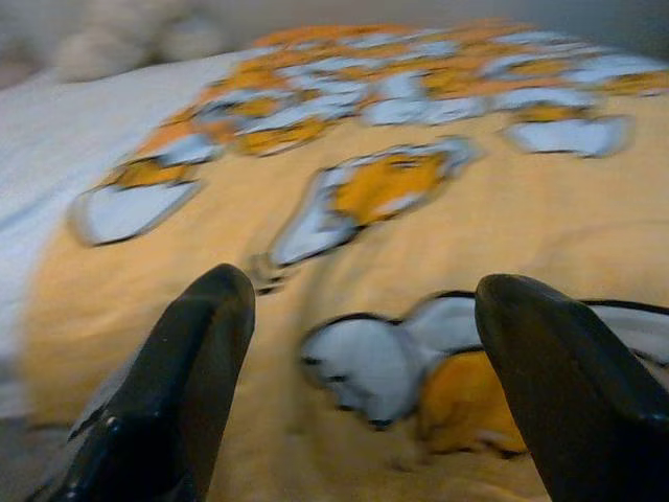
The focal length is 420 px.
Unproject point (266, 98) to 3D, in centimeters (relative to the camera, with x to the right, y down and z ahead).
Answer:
(-12.1, -26.0, 73.2)

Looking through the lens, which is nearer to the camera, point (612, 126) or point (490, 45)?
point (612, 126)

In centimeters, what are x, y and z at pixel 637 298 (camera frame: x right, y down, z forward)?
(22.6, 3.8, 31.3)

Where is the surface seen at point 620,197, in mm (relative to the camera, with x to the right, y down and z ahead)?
(249, -44, 365)

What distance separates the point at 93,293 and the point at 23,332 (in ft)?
0.241

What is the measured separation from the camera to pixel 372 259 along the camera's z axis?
0.345 meters

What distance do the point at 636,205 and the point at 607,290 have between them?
3.63 inches

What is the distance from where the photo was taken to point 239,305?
0.296 feet

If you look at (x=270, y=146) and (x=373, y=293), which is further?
(x=270, y=146)

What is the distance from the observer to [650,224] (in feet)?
1.113

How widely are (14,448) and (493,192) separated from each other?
1.667 feet

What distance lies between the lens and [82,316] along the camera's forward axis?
356 millimetres

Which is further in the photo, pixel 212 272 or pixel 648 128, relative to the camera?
pixel 648 128

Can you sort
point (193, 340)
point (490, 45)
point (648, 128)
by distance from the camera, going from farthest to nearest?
point (490, 45) > point (648, 128) > point (193, 340)

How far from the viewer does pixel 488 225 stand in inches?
13.87

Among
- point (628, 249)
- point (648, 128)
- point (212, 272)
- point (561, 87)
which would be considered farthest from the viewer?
point (561, 87)

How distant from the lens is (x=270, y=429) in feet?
1.132

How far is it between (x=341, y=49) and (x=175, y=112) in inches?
18.79

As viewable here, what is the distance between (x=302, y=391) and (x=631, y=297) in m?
0.262

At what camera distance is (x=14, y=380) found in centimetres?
36.5

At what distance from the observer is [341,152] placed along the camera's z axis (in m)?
0.486

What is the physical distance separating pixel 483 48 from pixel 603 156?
57.7 centimetres

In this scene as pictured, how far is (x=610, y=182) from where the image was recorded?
0.381 meters
